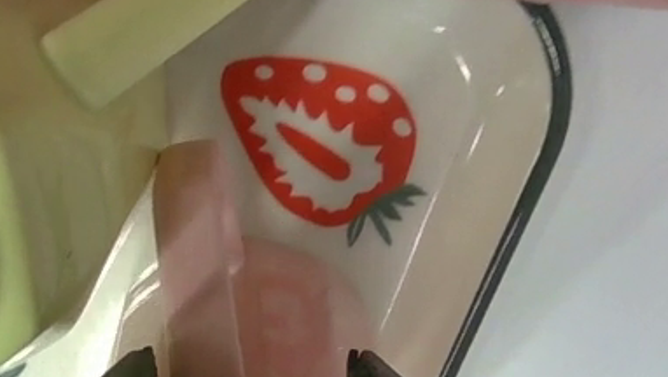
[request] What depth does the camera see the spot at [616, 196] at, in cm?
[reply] 23.8 centimeters.
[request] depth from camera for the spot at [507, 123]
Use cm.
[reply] 21.8 centimeters.
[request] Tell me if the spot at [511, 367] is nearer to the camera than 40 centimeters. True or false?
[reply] True.
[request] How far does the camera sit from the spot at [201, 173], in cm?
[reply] 16.5 centimeters.
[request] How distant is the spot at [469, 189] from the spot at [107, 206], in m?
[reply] 0.124 meters.
